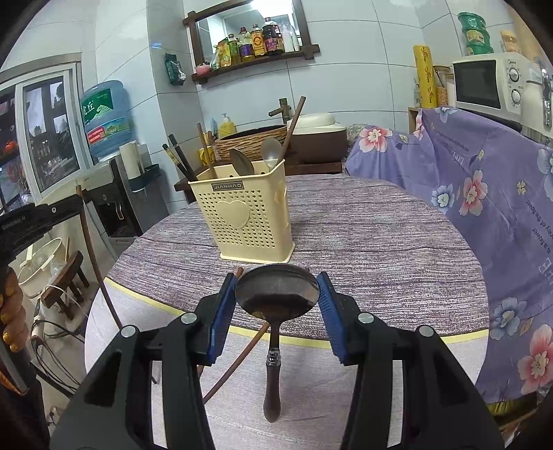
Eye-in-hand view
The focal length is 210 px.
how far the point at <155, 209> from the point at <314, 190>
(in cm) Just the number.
89

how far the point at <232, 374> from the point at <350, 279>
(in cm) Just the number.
20

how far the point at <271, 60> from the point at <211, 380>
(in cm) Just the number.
133

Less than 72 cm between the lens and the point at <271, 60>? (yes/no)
No

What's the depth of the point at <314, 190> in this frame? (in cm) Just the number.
56

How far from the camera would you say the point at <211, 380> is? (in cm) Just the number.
19

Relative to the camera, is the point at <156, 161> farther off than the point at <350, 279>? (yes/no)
Yes

